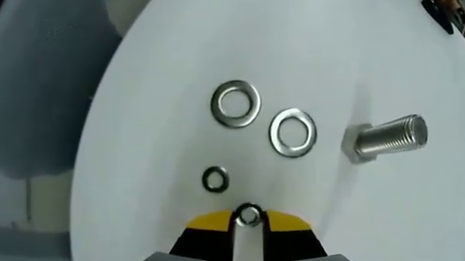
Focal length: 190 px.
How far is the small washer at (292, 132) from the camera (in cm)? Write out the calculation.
True span: about 3.5 cm
Opposite edges: (271, 122), (314, 143)
Span in the image = sqrt((314 - 271)^2 + (143 - 122)^2) = 48 px
Depth = focal length * true span / span in the image = 190 * 3.5 / 48 = 13.9 cm
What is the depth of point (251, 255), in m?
0.12
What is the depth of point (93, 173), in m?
0.13
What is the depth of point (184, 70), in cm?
14.0
